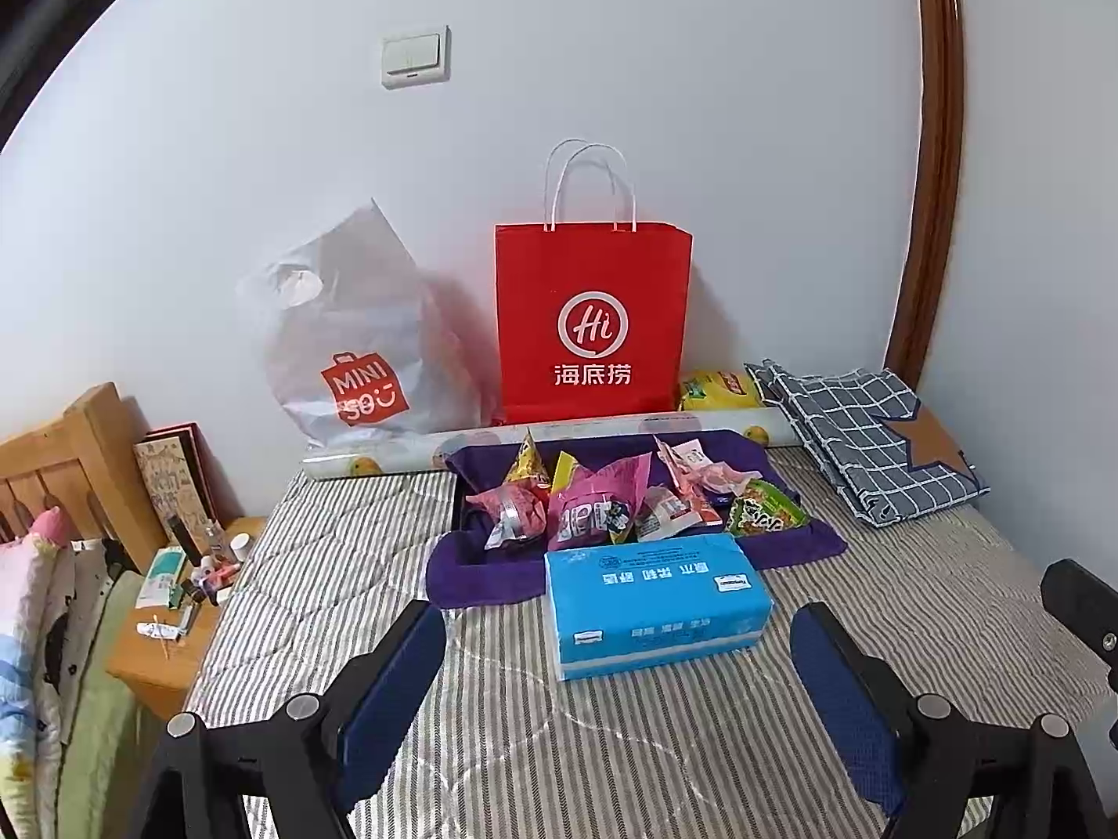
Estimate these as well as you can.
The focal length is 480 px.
**Question:** If the photo were flipped horizontally, which side would the white plastic bag located at (362, 357) be on, left or right?
**Answer:** right

**Question:** Which half of the picture would contain the white plastic bag located at (362, 357), left or right, after a flip that keeps the top and bottom edges where they are?
**Answer:** right

